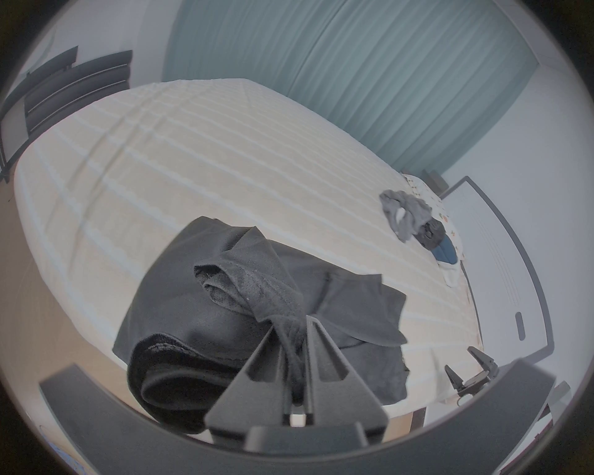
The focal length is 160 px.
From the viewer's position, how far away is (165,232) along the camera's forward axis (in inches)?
6.96

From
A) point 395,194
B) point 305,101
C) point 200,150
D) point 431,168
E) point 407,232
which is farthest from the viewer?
point 431,168

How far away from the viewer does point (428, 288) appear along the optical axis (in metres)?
0.42

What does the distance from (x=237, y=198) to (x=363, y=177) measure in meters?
0.54

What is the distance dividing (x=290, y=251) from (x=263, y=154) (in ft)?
0.89

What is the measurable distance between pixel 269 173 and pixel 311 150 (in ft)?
0.85

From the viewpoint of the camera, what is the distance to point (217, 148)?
0.31m

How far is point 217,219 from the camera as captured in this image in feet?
0.72

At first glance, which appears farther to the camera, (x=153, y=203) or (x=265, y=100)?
(x=265, y=100)

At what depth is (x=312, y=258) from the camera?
25.7 centimetres

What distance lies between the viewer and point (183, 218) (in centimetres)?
20.0

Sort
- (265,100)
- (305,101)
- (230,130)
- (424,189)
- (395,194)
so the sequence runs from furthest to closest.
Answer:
1. (305,101)
2. (424,189)
3. (265,100)
4. (395,194)
5. (230,130)

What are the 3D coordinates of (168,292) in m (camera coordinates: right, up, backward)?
(-0.128, -0.054, -0.130)

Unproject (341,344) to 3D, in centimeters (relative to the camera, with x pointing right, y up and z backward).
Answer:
(6.0, -14.1, -18.4)

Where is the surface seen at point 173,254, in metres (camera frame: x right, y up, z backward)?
(-0.135, -0.018, -0.150)

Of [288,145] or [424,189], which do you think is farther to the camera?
[424,189]

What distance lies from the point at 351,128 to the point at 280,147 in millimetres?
1242

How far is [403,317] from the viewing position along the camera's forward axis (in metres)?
0.30

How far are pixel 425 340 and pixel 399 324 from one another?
0.428 ft

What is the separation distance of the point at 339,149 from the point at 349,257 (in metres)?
0.58

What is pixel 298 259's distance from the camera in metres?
0.24

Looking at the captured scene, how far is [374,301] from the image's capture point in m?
0.26
